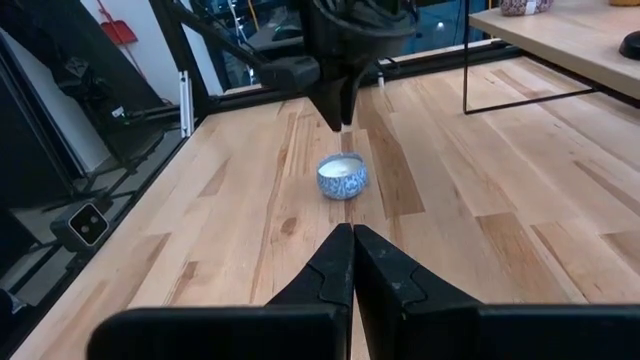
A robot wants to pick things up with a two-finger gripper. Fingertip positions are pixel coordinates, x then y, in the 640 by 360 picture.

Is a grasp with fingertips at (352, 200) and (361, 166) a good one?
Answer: Yes

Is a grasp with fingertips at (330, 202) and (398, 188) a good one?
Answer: No

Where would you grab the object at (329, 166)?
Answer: [[311, 189], [374, 177]]

